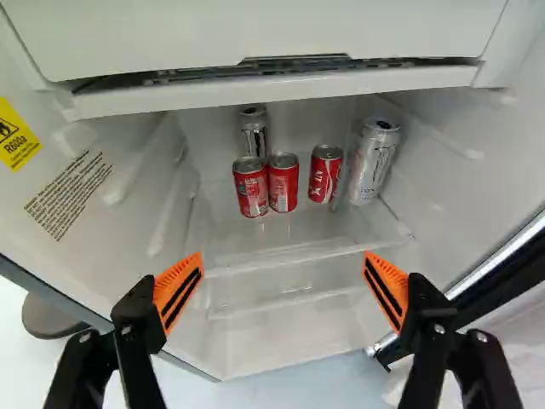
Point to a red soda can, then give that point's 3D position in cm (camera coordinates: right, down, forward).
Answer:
[324,175], at (7.8, -6.7, 36.8)

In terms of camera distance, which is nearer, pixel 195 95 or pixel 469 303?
pixel 195 95

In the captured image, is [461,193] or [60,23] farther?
[461,193]

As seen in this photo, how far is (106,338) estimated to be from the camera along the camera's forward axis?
10.4cm

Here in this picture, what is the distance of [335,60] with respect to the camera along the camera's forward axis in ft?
0.54

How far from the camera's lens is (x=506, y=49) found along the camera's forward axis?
0.17m

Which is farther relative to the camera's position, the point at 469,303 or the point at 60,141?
the point at 469,303

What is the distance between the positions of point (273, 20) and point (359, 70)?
0.08m

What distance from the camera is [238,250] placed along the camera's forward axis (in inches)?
21.01

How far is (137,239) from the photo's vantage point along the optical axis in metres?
0.22

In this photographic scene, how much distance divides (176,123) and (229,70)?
0.936ft

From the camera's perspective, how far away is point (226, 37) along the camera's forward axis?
12.8 cm

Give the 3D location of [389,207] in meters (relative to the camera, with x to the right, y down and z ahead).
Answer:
(0.214, -0.011, 0.400)

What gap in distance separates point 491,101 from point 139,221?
1.323 ft

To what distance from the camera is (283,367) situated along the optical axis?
0.53 m

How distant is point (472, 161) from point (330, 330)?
533 mm

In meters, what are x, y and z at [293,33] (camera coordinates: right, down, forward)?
(0.008, -0.120, 0.134)

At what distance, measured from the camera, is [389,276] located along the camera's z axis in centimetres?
14.0
